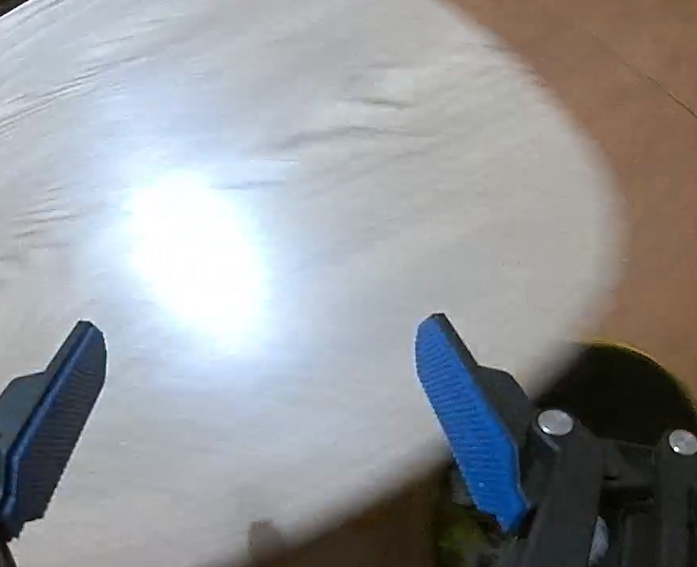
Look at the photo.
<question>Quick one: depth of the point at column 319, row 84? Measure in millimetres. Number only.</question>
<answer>234</answer>
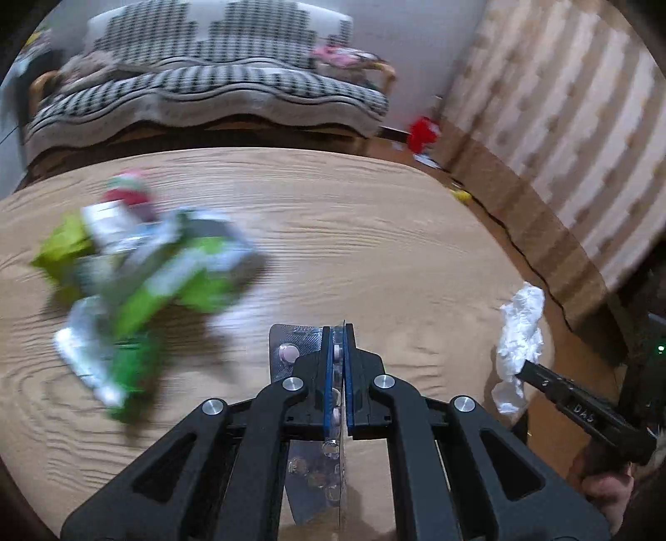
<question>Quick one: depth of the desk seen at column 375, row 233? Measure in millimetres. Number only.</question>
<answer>331</answer>
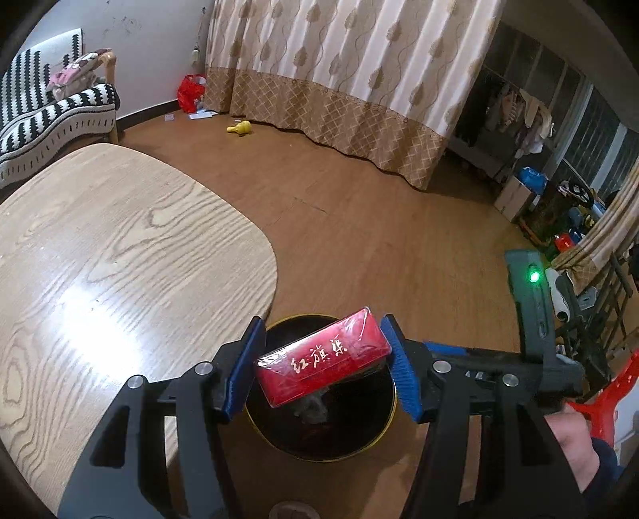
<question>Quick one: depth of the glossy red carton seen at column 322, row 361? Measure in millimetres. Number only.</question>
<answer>92</answer>
